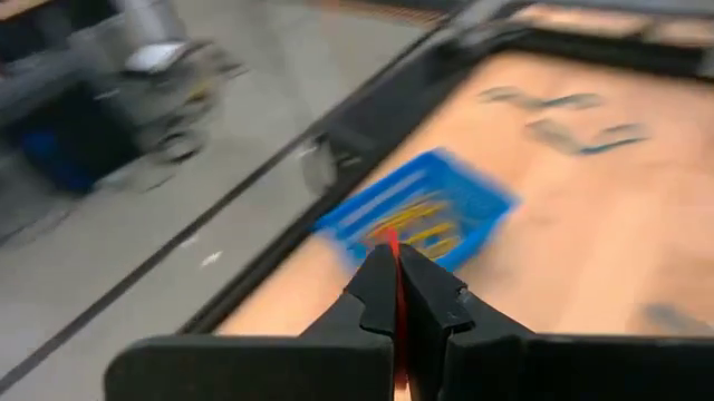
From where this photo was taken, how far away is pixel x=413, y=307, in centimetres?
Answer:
7.9
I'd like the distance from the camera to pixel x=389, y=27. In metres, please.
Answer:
2.700
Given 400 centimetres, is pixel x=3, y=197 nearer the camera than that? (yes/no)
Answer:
yes
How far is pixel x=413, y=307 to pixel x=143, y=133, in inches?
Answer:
98.8
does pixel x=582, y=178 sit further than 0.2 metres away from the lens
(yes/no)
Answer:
yes
